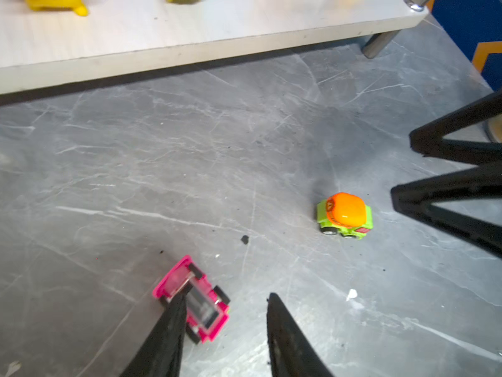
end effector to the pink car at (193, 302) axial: 1 inch
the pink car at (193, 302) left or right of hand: left
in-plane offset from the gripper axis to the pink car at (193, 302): 0.8 inches to the left / 1.3 inches down
